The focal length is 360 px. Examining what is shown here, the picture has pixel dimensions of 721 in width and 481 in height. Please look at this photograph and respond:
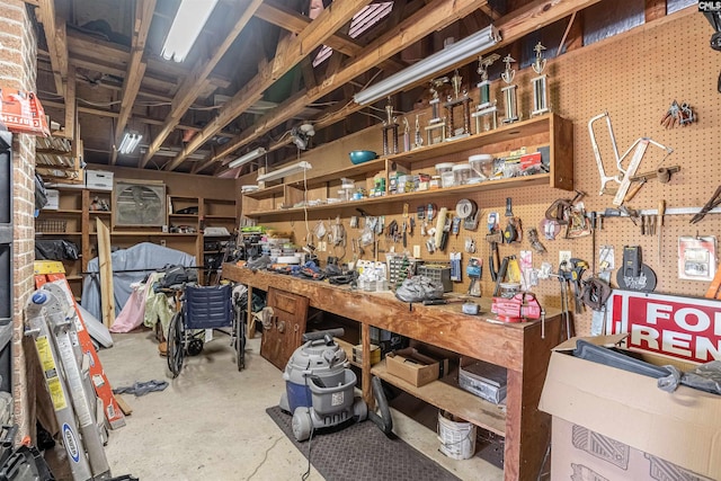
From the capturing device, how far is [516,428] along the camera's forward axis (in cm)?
166

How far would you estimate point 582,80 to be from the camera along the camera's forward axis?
6.33 ft

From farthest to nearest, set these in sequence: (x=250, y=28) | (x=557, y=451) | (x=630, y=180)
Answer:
(x=250, y=28) > (x=630, y=180) > (x=557, y=451)

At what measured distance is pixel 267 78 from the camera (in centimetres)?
259

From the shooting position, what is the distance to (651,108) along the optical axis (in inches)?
66.7

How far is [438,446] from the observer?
216 cm

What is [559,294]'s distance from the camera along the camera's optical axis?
6.61ft

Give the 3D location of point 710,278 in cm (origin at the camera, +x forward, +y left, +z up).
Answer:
(154, -150, -16)

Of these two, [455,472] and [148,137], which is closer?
[455,472]

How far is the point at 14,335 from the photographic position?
1.74m

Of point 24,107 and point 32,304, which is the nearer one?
point 24,107

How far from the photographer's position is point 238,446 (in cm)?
217

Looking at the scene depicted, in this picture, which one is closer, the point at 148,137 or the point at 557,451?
the point at 557,451

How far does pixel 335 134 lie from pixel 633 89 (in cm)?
272

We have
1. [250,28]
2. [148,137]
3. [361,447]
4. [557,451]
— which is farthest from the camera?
[148,137]

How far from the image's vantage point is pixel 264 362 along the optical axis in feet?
11.6

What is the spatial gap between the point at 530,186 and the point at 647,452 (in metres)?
1.40

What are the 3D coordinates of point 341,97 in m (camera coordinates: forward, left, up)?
(3.49, 0.18, 1.39)

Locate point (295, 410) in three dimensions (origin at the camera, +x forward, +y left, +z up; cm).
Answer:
(229, 41, -108)

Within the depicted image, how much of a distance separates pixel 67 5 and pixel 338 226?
2.61 m

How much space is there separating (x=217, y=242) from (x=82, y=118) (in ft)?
9.27

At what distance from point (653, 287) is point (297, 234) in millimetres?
3568

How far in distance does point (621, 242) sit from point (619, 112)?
656mm
